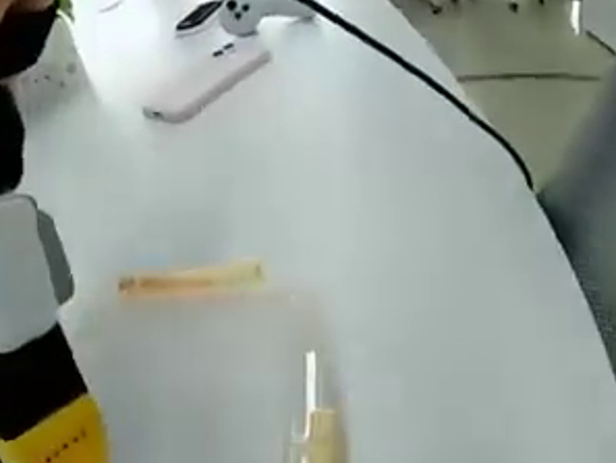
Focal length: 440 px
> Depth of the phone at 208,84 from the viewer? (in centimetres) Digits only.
43.3
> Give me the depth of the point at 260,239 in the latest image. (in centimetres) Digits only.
27.9
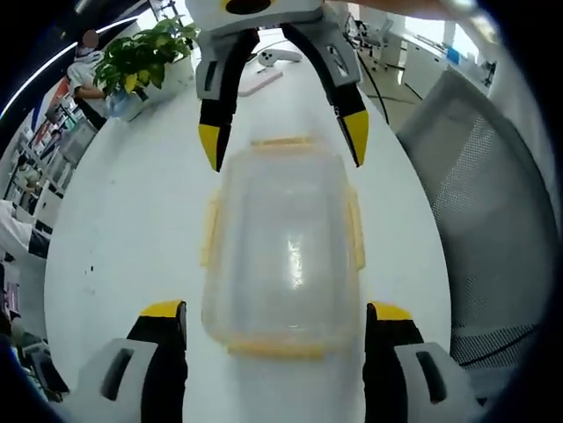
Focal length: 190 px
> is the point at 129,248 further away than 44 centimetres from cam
No.
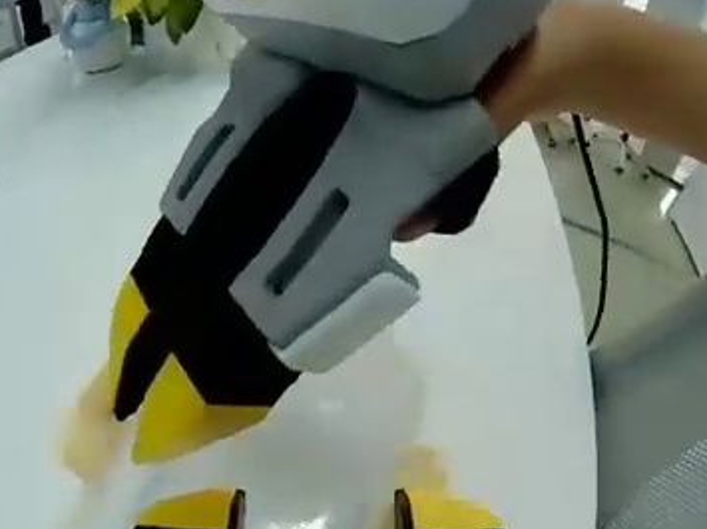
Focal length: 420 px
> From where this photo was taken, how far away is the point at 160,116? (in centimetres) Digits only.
46.4
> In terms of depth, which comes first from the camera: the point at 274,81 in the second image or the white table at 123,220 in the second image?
white table at 123,220 in the second image
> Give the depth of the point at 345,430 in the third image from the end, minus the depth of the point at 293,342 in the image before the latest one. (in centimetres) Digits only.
3.0
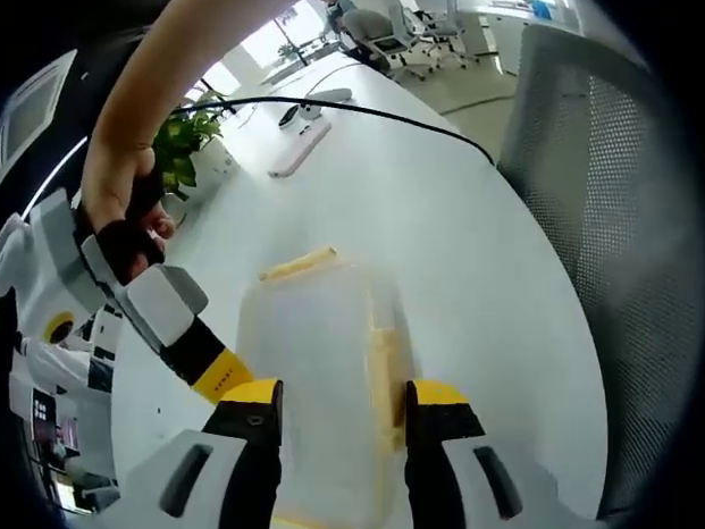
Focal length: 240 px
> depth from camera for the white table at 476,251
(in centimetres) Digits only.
18.6
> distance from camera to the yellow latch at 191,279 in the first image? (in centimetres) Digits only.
26.5
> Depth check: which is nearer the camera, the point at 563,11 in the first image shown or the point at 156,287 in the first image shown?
point at 156,287 in the first image shown
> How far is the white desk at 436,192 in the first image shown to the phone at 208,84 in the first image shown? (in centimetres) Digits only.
27.0
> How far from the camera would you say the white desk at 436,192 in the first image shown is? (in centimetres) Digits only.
28.5
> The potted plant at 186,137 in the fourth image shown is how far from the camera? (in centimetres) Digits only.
41.6
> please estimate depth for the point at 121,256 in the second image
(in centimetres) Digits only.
22.2
